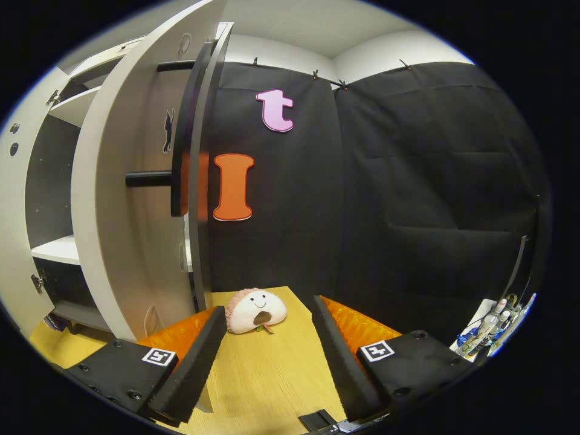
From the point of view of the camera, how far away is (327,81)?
92.2 centimetres

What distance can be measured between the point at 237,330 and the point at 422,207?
0.882m

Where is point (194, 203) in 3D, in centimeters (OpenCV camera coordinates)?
(-15.2, -2.7, 28.2)

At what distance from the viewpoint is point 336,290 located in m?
0.980

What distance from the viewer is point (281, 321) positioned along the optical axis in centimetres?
60.6

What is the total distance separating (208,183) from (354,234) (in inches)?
28.25

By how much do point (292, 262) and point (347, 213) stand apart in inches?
15.21

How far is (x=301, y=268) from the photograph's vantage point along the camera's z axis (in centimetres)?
89.7

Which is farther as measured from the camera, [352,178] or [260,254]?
[352,178]

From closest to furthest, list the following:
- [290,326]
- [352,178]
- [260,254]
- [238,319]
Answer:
1. [238,319]
2. [290,326]
3. [260,254]
4. [352,178]

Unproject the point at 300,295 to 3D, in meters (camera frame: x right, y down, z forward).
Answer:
(0.064, 0.446, 0.913)

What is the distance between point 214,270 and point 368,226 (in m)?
0.738

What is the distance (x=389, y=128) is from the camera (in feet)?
2.513

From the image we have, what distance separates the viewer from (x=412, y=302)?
2.239 ft

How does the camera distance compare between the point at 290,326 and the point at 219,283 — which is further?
the point at 219,283

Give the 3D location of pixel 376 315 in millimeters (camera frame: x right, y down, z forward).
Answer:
(464, 554, 806)

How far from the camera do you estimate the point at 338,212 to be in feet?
3.100

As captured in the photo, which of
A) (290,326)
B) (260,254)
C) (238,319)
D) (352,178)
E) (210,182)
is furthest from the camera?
(352,178)

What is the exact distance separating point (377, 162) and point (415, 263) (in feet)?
1.798

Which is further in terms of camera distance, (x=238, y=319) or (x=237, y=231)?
(x=237, y=231)

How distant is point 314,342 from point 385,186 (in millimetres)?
775

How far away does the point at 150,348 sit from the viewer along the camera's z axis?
0.054 meters

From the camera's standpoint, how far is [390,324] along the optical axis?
2.422 ft
